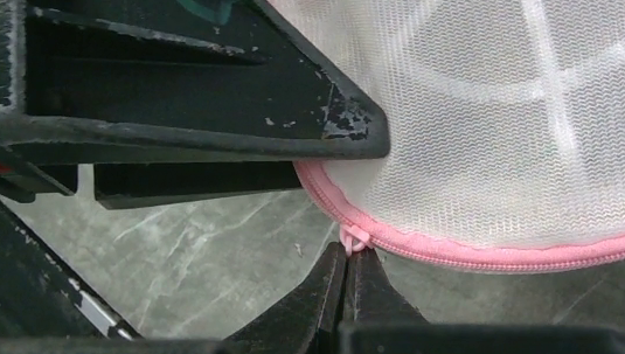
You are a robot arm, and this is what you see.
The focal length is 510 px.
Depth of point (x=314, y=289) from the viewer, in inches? Maybe 4.1 in.
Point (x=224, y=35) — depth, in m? That's 0.122 m.
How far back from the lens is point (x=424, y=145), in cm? 12.8 cm.
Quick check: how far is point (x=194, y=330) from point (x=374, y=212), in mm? Straight line: 177 mm.
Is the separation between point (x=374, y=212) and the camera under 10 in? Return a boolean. True
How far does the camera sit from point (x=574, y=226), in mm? Point (x=574, y=226) sits about 107 mm away.
